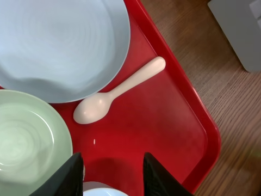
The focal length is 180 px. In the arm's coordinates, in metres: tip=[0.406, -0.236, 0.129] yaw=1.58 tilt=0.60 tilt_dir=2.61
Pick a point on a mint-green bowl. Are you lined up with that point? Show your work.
Mint-green bowl: pixel (0, 142)
Going straight down, the gripper lands at: (77, 130)
Error right in the image ~ -0.084 m
Error up in the image ~ -0.010 m
Image right, in the arm's axes = (cos(yaw), sin(yaw)) = (cos(1.58), sin(1.58)) = (-0.009, 1.000)
Image up, in the arm's axes = (-sin(yaw), cos(yaw)) = (-1.000, -0.009)
Move = error right * image right + error up * image up = -0.084 * (-0.009, 1.000) + (-0.010) * (-1.000, -0.009) = (0.011, -0.084) m
New position = tip + move = (0.406, -0.236) + (0.011, -0.084) = (0.417, -0.320) m
Distance to move = sqrt(0.011**2 + (-0.084)**2) = 0.085 m
Lined up (within 0.02 m)? 0.085 >= 0.02, so no
